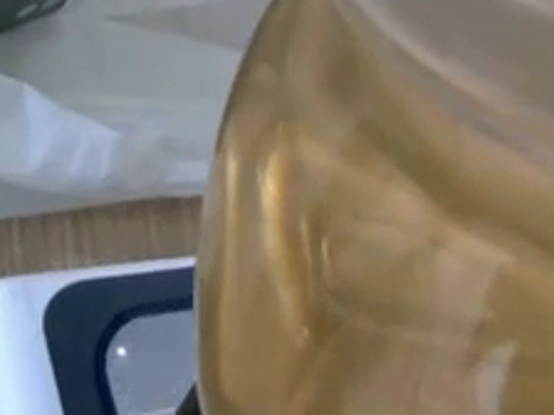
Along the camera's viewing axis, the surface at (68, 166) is 24.8 centimetres out.
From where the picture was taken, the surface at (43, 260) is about 27.6 centimetres away.
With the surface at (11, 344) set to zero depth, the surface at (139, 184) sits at 6.5 centimetres.
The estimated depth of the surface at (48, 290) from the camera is 21.3 centimetres.
